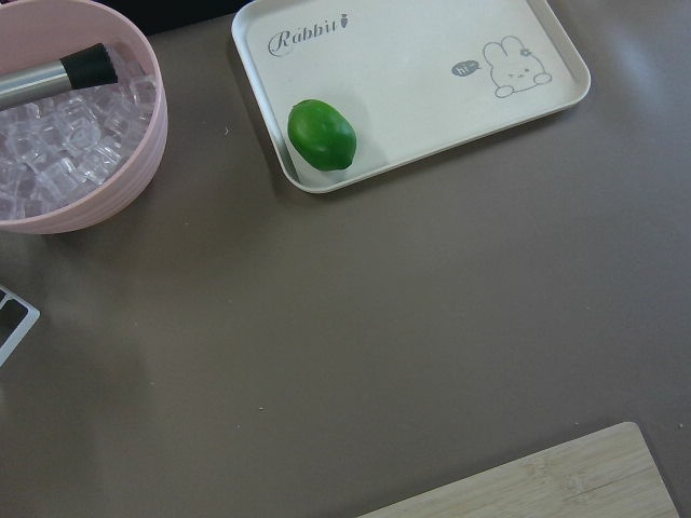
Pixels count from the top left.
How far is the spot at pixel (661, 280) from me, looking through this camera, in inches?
16.8
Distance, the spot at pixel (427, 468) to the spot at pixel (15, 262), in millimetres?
388
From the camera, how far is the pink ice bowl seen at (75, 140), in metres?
0.393
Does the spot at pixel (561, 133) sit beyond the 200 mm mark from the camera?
yes
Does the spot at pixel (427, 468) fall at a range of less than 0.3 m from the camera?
no
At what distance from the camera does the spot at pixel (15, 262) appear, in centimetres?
43.7
